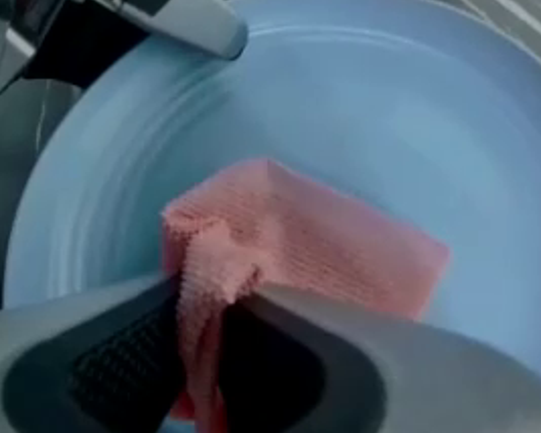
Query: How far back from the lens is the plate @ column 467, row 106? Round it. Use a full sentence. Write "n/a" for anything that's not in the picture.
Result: The distance from the camera to the plate @ column 467, row 106 comes out to 5in.
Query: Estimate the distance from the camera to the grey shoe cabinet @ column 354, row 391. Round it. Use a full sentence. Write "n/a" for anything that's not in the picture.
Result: n/a
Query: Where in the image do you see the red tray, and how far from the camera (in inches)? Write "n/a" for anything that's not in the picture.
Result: n/a
